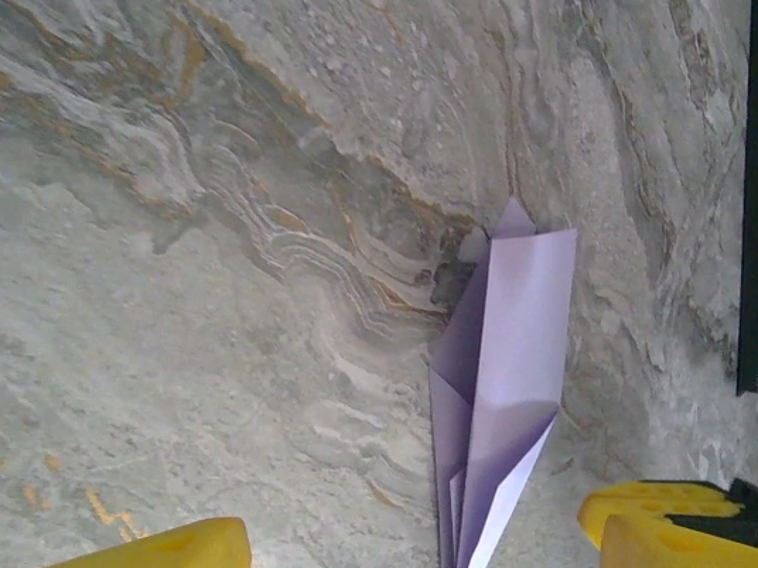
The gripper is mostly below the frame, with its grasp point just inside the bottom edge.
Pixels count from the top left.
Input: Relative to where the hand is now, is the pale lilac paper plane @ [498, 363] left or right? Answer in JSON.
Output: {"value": "right"}
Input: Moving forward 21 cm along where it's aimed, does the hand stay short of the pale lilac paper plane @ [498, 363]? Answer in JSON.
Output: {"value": false}
